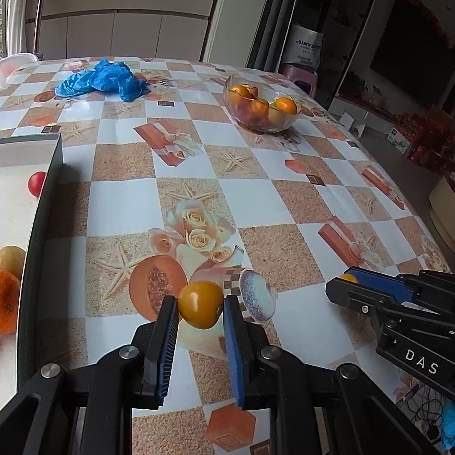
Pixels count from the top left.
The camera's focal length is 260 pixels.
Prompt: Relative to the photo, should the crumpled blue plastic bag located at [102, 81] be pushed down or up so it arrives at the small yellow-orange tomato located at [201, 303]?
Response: Down

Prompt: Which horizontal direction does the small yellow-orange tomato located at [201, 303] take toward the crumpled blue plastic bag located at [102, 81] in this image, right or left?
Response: Left

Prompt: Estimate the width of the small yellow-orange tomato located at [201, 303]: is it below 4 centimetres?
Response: Yes

